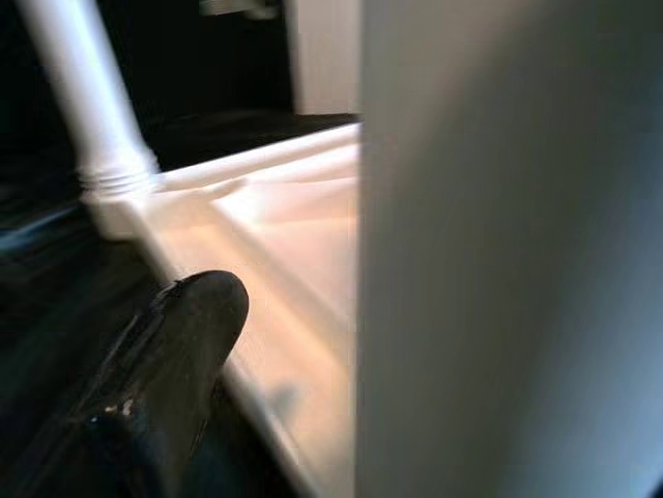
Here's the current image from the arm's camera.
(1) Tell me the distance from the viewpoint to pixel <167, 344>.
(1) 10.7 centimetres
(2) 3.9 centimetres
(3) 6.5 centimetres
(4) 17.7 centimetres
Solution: 3
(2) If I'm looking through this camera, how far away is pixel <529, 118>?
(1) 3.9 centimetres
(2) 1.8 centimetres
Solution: 1
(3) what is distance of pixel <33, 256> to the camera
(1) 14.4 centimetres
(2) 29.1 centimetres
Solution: 2
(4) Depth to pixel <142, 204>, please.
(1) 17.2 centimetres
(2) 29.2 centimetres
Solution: 2
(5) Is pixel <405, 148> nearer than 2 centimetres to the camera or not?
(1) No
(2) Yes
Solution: 1
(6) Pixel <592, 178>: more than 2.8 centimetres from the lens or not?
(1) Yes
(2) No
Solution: 1
